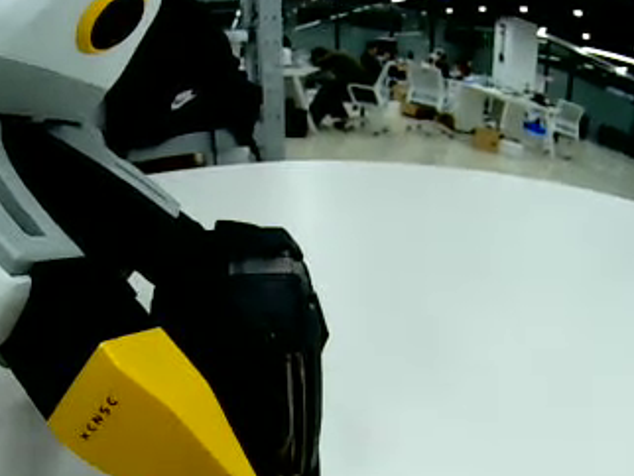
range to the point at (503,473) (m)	0.14
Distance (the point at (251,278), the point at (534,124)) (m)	4.44
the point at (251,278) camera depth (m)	0.10
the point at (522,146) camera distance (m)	3.61
